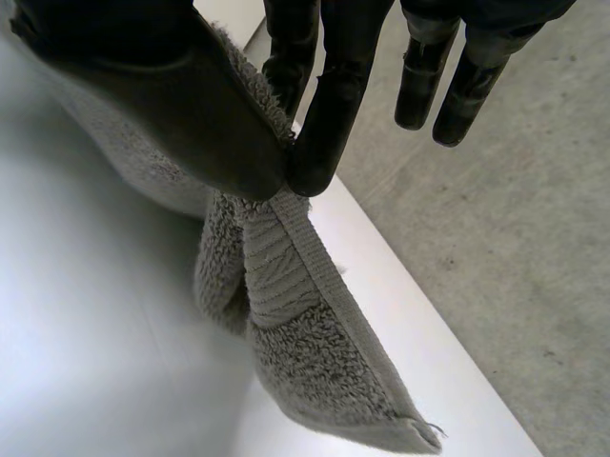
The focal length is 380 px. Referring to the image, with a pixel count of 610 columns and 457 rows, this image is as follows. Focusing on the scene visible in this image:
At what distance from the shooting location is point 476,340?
0.649 m

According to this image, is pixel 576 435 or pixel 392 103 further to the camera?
pixel 392 103

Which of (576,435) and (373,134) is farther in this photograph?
(373,134)

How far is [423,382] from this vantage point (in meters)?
0.525

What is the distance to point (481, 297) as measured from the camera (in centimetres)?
64.7

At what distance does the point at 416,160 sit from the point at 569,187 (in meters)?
0.254

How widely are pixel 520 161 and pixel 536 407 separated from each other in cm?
39.6

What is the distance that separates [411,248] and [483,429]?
31.9 cm

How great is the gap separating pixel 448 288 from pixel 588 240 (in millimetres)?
225

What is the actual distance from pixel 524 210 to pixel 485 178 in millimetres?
83

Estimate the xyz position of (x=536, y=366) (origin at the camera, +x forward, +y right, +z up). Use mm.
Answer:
(592, 373, -224)

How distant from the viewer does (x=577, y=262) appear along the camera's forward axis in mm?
566

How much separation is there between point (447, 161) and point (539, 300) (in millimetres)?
281

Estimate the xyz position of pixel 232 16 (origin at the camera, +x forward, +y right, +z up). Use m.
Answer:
(0.935, -0.174, 0.524)

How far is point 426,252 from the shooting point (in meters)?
0.709

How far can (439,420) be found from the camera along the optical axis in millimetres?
496

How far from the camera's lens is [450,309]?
67.7 centimetres

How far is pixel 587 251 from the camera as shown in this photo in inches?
21.97

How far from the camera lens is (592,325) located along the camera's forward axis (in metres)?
0.551

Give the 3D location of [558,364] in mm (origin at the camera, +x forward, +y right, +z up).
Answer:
(575, 396, -215)
